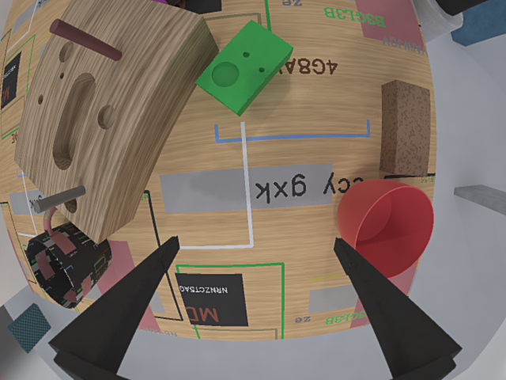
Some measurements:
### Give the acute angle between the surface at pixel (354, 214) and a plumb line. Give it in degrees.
~2 degrees

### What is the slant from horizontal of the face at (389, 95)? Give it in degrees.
~90 degrees

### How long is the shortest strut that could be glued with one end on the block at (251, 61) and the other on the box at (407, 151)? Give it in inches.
~4 in

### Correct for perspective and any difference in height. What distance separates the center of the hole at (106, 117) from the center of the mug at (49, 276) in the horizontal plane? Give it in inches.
~8 in

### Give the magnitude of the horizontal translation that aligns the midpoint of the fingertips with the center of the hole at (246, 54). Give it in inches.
~5 in

